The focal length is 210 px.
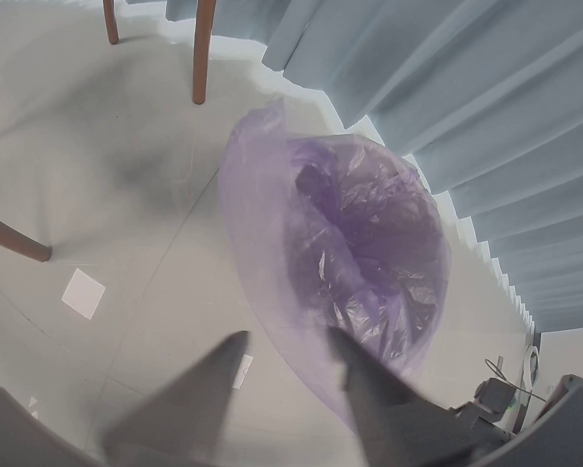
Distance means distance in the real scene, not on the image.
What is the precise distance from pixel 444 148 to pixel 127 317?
2.861 ft

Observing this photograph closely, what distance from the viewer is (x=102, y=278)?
0.264 m

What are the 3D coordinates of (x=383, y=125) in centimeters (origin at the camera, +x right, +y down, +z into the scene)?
(27.8, -31.6, 55.9)

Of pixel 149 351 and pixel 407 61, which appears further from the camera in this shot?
pixel 407 61

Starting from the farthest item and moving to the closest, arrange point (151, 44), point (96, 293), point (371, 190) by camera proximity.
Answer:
1. point (151, 44)
2. point (96, 293)
3. point (371, 190)

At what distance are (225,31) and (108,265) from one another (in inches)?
24.06

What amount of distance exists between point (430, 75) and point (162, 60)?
66.6cm

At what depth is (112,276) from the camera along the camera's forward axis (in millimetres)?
272

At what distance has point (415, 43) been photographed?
280 millimetres

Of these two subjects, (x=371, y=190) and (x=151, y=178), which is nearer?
(x=371, y=190)

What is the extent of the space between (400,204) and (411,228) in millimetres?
31

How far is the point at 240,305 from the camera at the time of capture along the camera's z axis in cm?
35.1

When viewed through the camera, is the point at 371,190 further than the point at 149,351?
No

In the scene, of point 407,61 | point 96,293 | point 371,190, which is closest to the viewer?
point 371,190

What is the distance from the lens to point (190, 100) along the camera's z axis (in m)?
0.385

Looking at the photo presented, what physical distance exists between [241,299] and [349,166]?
0.275 meters

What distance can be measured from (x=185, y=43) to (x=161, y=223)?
0.511 metres

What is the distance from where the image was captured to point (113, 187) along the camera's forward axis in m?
0.295

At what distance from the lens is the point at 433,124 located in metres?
0.440

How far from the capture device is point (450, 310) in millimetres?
608

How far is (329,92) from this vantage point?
0.520 metres

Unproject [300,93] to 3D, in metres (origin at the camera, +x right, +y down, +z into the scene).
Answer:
(0.029, -0.393, 0.527)

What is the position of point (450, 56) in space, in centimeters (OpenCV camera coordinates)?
(37.6, -40.0, 32.3)
